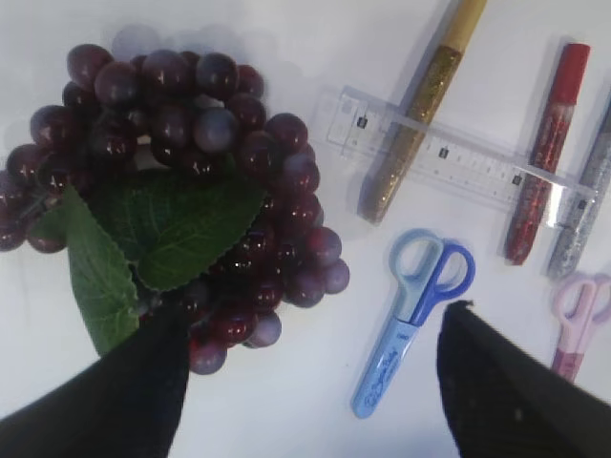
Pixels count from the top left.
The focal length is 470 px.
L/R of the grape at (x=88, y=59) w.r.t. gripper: left
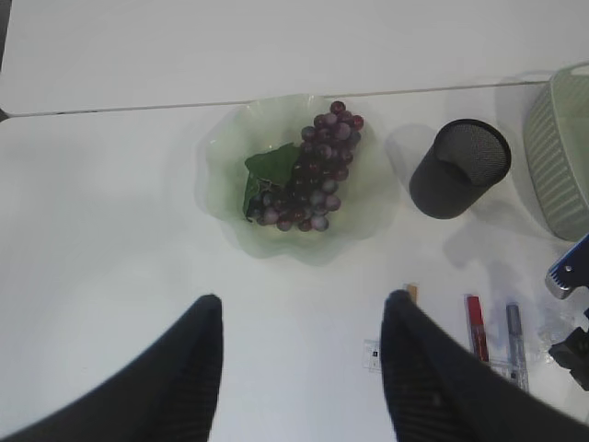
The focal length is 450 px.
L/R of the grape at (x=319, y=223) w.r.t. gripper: right
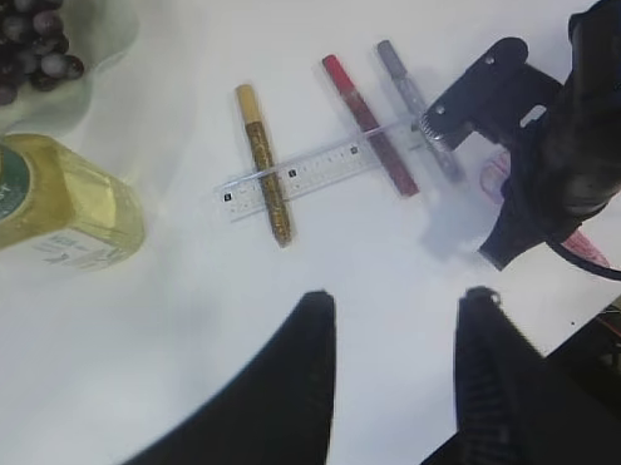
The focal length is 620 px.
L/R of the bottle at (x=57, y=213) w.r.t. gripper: left
